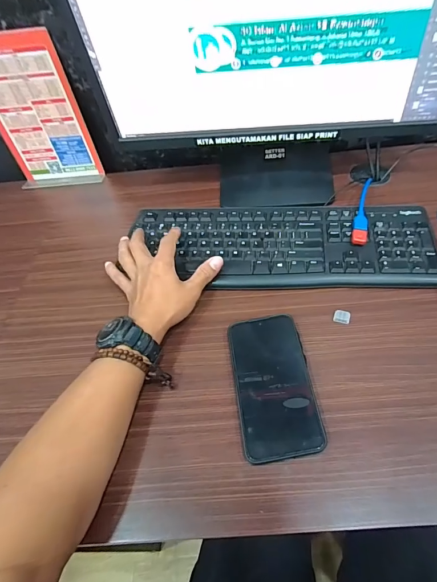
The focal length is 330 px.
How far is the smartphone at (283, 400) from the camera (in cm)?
35.1
